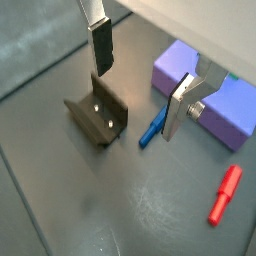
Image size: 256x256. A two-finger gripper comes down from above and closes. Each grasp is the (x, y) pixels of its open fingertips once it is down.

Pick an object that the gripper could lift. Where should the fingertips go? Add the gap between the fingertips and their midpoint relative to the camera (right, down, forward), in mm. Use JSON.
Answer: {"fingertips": [[212, 185], [234, 206]], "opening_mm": 43, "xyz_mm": [183, 95, 289]}

